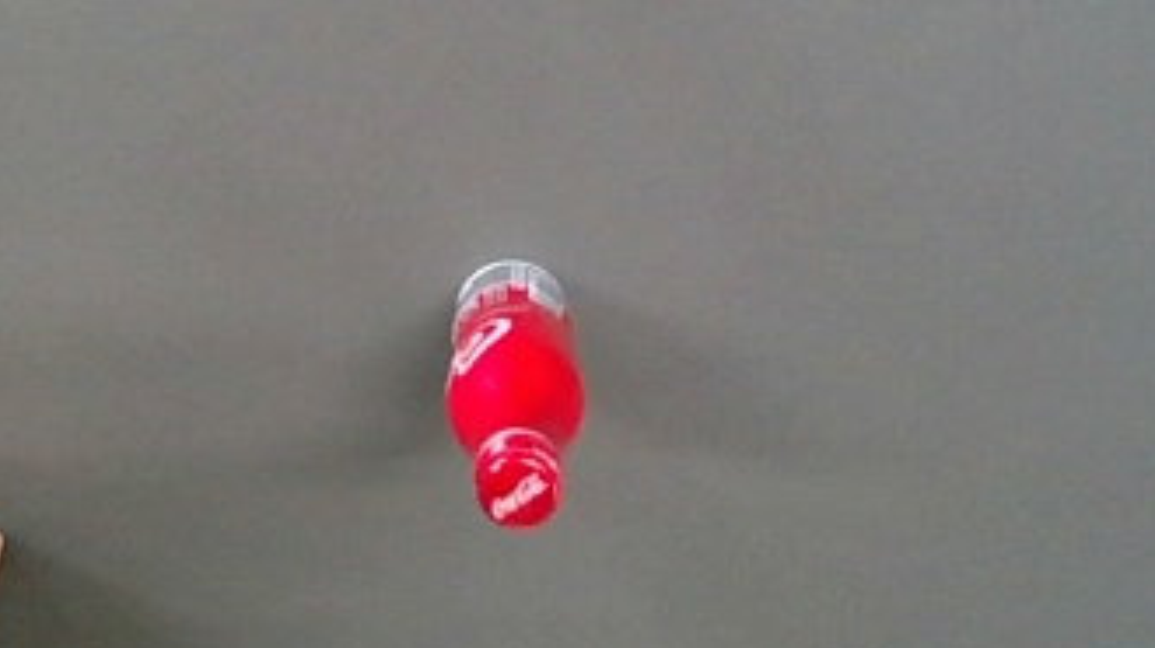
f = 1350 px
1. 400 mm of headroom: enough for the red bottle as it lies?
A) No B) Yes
B
